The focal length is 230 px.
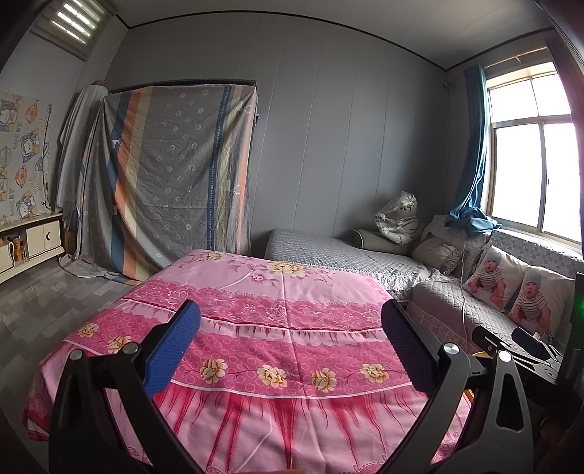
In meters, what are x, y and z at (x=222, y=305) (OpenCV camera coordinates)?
(-0.156, 0.152, 0.470)

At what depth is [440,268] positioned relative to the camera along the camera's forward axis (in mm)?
1477

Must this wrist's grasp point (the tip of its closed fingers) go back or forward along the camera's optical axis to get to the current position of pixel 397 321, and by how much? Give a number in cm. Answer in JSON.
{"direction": "back", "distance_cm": 3.7}

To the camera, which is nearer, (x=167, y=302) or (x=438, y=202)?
(x=167, y=302)

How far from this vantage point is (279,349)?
0.358 meters

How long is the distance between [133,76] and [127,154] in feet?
4.372

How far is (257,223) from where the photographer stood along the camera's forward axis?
82.38 inches

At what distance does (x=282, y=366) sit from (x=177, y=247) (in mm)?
1474

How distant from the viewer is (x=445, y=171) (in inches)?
84.87

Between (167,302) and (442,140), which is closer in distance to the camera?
(167,302)

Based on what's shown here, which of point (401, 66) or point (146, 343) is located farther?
point (401, 66)

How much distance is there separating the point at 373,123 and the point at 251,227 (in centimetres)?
163.4

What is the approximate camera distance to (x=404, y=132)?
203.2cm

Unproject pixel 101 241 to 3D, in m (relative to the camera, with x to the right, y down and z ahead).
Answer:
(-1.641, 0.034, 1.416)

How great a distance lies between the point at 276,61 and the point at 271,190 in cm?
139.2

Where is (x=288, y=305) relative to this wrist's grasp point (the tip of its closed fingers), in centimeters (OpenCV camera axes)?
(-0.8, 13.0, 39.3)

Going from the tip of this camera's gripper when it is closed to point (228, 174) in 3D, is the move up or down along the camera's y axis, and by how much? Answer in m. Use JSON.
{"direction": "up", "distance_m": 0.472}

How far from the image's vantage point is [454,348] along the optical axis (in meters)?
0.062

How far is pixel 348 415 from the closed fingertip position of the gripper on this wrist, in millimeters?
236

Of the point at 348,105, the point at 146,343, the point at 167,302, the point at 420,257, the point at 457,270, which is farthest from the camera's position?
the point at 348,105

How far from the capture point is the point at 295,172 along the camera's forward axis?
2031mm

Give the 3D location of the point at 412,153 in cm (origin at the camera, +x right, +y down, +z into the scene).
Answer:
(131.4, -91.6, 208.4)

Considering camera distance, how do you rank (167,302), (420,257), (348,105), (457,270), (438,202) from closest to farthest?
(167,302) → (457,270) → (420,257) → (348,105) → (438,202)

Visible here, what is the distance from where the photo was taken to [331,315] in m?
0.505

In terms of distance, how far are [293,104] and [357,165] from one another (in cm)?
86.8

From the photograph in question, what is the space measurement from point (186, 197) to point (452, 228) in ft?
7.283

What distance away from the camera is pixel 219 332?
375 mm
